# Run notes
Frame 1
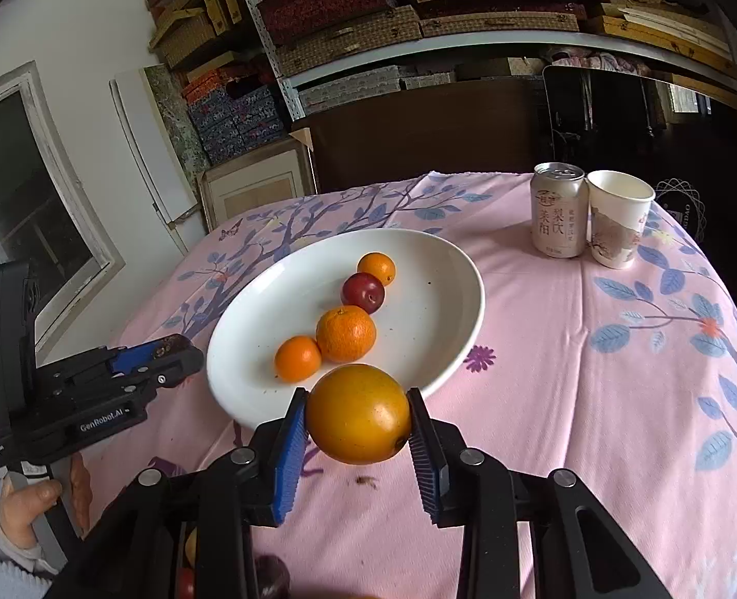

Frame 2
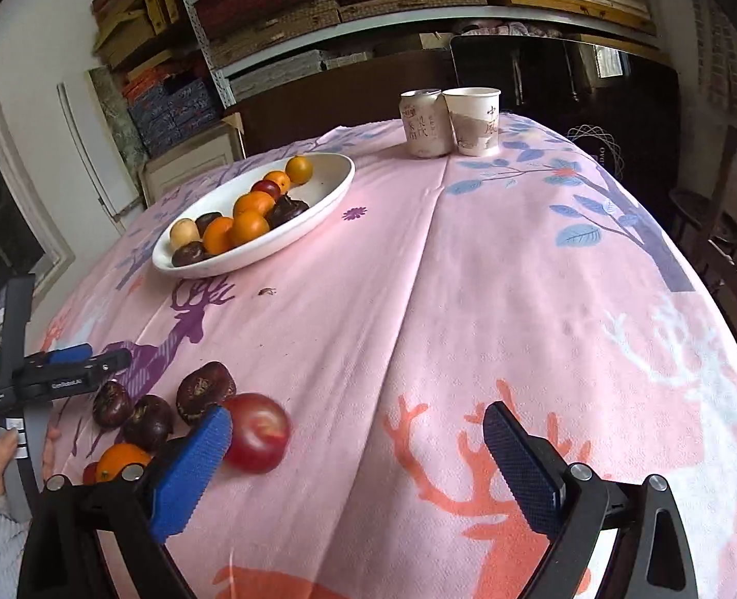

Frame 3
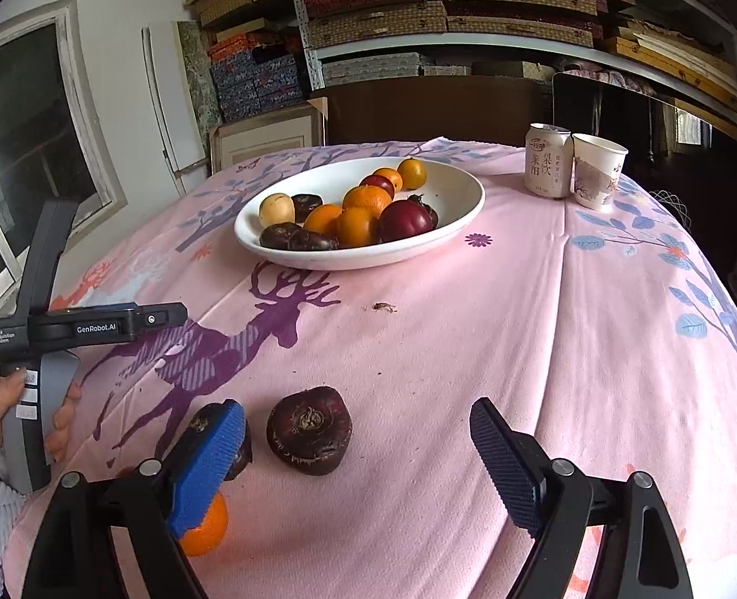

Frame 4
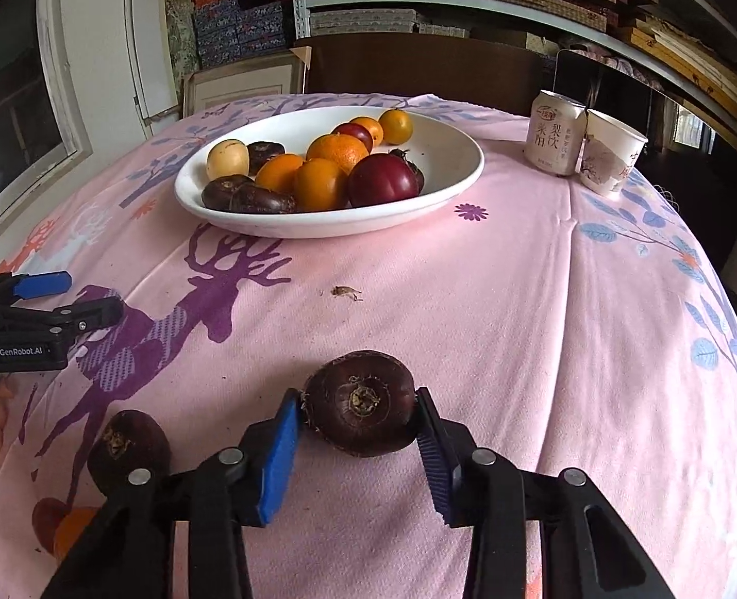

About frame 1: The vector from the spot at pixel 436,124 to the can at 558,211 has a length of 0.852 metres.
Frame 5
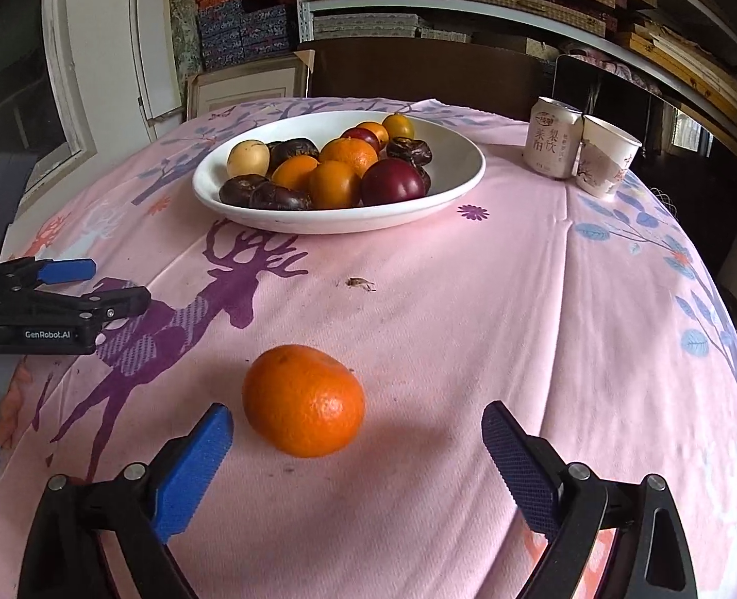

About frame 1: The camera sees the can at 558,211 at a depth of 0.261 metres.
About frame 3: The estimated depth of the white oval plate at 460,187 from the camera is 0.328 metres.
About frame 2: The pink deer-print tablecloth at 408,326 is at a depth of 0.189 metres.
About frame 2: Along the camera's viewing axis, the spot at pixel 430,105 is 0.340 metres out.
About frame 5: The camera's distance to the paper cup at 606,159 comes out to 0.244 metres.
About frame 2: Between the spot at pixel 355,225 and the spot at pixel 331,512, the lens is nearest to the spot at pixel 331,512.
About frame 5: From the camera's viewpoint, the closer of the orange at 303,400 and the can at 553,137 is the orange.
